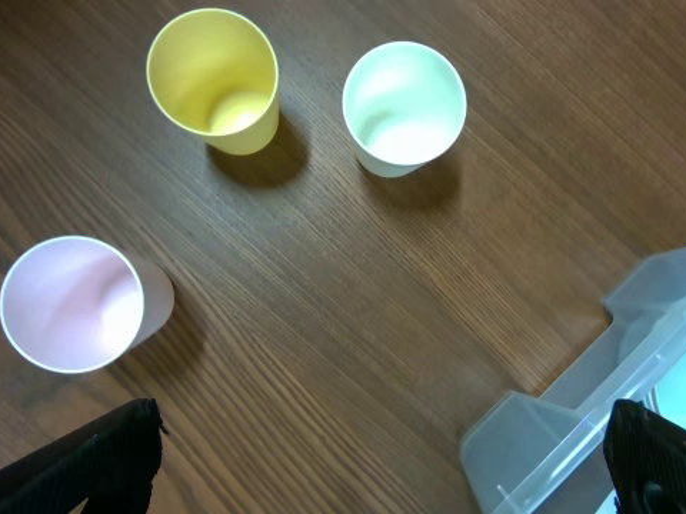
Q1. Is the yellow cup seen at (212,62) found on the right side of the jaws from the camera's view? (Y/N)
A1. N

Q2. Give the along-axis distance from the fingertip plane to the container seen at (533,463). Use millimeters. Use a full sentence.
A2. Along where the gripper points, the separation between its tips and the container seen at (533,463) is 101 mm.

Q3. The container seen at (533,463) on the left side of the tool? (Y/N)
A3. N

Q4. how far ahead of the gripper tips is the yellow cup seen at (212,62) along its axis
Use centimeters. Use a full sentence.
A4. For the fingertips to be even with the yellow cup seen at (212,62), the arm must advance 27.1 cm.

